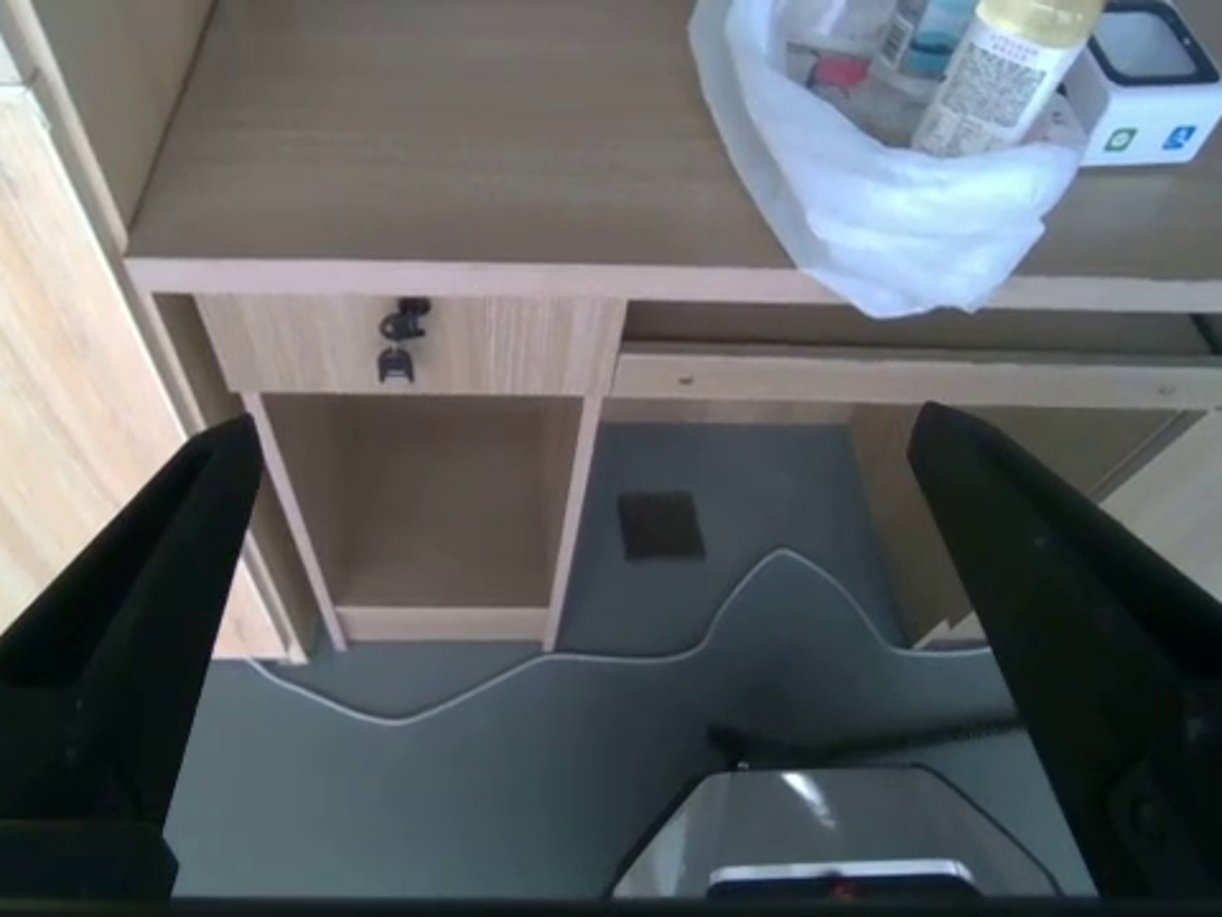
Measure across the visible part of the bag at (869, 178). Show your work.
True size ≈ 23.3 cm
Edge pixels: (706, 97), (1024, 256)
Apparent size = √((1024 - 706)² + (256 - 97)²) = 356 px
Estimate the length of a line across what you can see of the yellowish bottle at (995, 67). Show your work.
True size ≈ 6.2 cm
Edge pixels: (957, 48), (1051, 95)
Apparent size = √((1051 - 957)² + (95 - 48)²) = 105 px
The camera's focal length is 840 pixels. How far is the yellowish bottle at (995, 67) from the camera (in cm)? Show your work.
Distance from the camera = focal length · true size / apparent size = 840 · 6.2 / 105 = 49.6 cm
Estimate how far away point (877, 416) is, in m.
1.252
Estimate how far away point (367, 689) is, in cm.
109.6
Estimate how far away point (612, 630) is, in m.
1.148
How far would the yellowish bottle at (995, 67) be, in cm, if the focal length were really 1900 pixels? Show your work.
Distance from the camera = focal length · true size / apparent size = 1900 · 6.2 / 105 = 112.2 cm
